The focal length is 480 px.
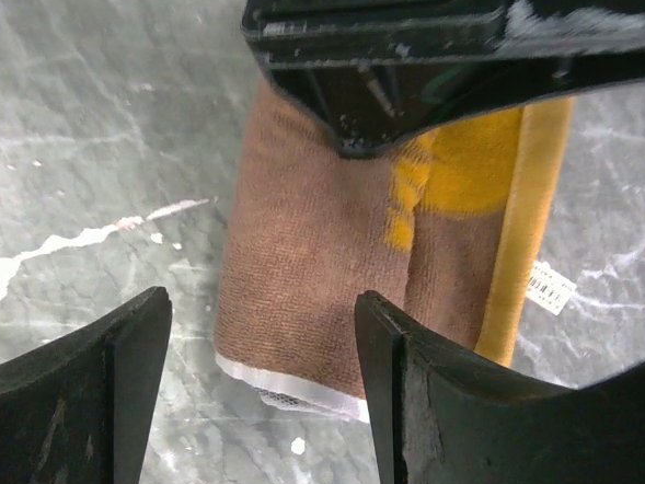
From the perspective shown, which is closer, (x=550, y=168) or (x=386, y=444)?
(x=386, y=444)

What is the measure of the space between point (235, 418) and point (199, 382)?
2.3 cm

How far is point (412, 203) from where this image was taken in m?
0.178

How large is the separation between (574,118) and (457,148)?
8.5cm

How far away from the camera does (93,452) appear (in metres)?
0.084

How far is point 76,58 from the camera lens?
0.171 m

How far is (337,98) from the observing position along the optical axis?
0.446 ft

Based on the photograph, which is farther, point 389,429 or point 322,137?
point 322,137

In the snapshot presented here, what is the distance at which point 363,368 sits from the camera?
0.131 meters

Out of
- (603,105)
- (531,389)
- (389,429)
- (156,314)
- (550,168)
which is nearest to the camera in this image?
(531,389)

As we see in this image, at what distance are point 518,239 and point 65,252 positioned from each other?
17.5 cm

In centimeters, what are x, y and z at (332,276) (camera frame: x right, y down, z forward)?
(0.3, 1.2, 16.3)

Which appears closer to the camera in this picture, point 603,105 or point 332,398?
point 332,398

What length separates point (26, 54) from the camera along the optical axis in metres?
0.165

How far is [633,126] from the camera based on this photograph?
248 mm

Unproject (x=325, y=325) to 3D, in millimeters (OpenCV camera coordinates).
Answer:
(1, 28, 161)

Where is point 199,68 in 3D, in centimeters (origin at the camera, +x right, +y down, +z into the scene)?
(-4.9, -6.9, 18.4)

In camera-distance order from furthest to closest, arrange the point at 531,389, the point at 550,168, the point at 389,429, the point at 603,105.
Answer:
the point at 603,105, the point at 550,168, the point at 389,429, the point at 531,389

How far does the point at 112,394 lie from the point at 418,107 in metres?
0.107

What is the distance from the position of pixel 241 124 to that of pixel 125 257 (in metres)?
0.071

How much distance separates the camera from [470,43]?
0.088m

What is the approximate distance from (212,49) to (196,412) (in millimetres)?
150

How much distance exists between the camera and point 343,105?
13.9 centimetres
